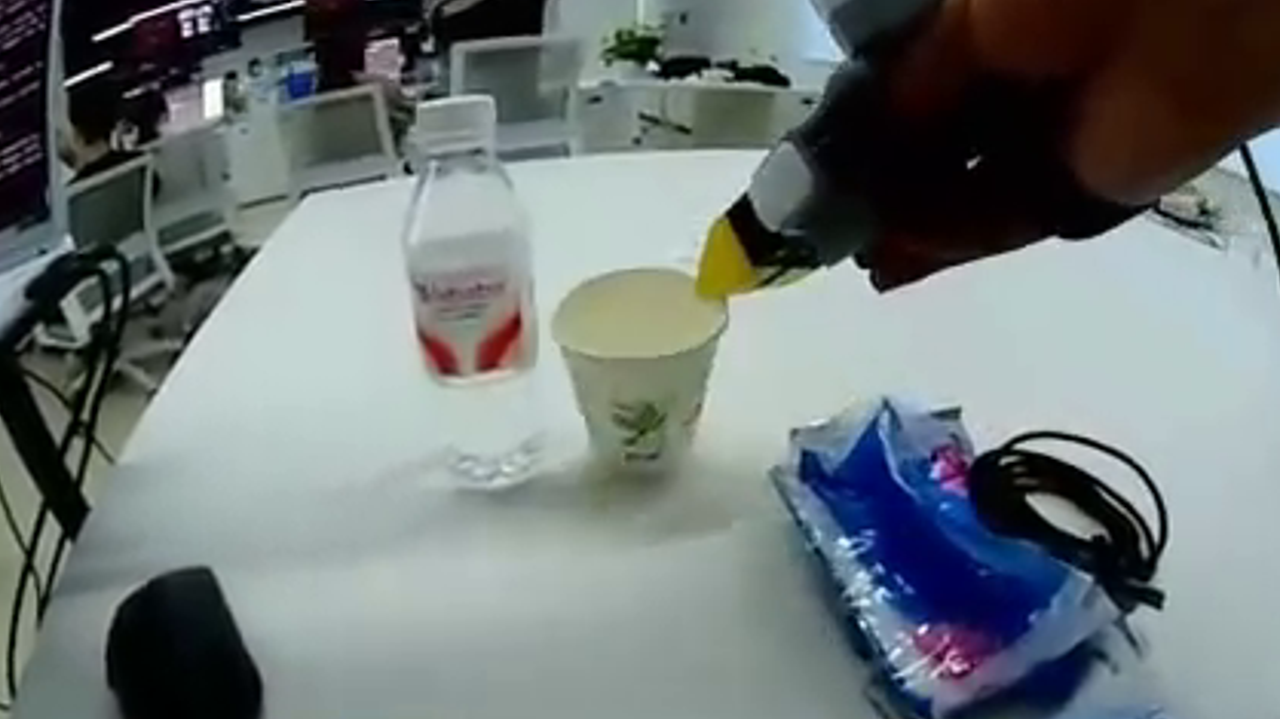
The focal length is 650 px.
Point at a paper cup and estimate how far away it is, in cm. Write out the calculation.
Location: (638, 335)
Edge pixels: (601, 456), (653, 270)
Size in the image = √((653 − 601)² + (456 − 270)²) = 193 px
True size ≈ 9.2 cm
Depth = focal length × true size / size in the image = 650 × 9.2 / 193 = 31.0 cm
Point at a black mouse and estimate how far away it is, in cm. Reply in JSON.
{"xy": [182, 671], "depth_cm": 18.2}
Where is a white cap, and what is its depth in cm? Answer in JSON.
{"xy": [454, 126], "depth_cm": 21.6}
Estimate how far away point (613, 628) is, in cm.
23.7
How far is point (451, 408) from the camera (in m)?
0.28
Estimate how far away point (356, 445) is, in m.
0.33
